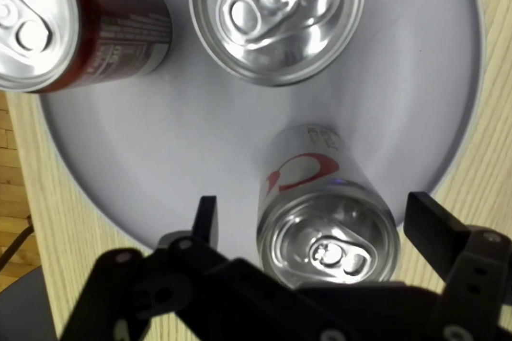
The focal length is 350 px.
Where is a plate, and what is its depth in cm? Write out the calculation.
Pixel: (152, 144)
Endpoints: (50, 131), (466, 131)
Size in pixels = 466 - 50 = 416 px
Physical size: about 25.9 cm
Depth = focal length * physical size / size in pixels = 350 * 25.9 / 416 = 21.8 cm
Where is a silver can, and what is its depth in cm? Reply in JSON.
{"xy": [326, 220], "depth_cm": 13.2}
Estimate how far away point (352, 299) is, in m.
0.089
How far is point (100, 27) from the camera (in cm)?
12.8
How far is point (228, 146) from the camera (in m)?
0.234
